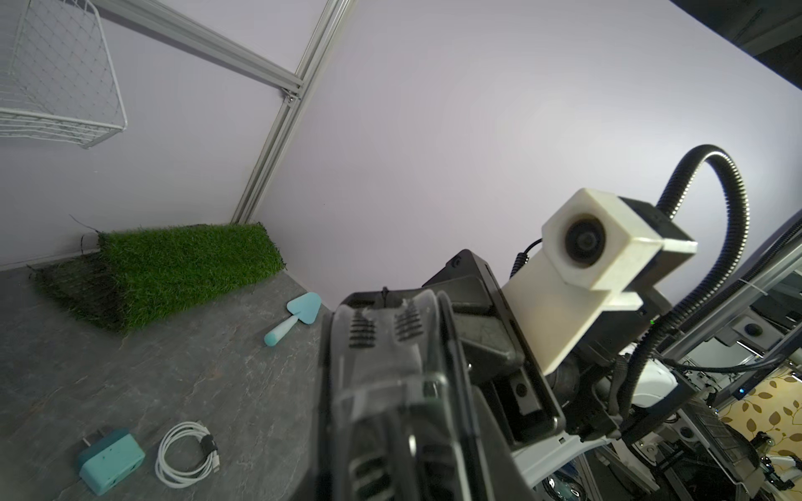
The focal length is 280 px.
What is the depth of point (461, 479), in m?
0.06
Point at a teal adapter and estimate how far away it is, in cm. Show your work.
Location: (112, 456)
Edge pixels: (96, 442), (123, 479)
Size in the image = sqrt((123 - 96)^2 + (479 - 442)^2) = 46 px
Real size: about 4.9 cm
Depth = focal length * real size / size in the image = 280 * 4.9 / 46 = 29.8 cm
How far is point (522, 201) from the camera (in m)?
0.65
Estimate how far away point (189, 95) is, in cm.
50.1
